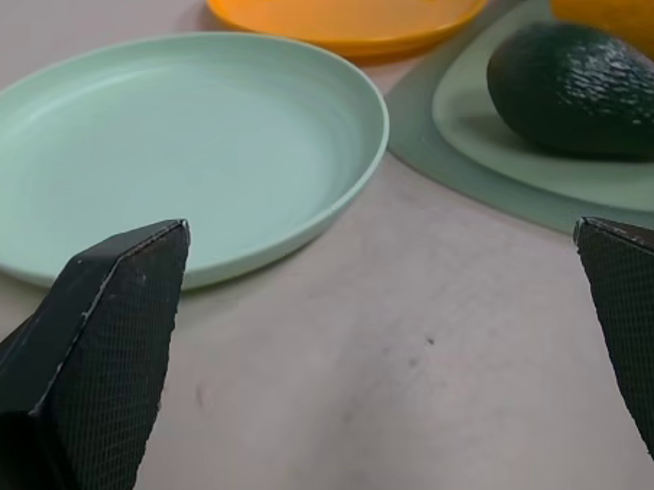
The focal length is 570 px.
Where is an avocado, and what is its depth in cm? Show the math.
Pixel: (570, 86)
Edges: (585, 155), (601, 30)
Size in the image = sqrt((601 - 585)^2 + (155 - 30)^2) = 126 px
Actual size ≈ 5.3 cm
Distance = focal length * actual size / size in the image = 570 * 5.3 / 126 = 24.0 cm
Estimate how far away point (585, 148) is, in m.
0.238
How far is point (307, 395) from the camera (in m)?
0.169
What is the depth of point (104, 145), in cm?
27.0
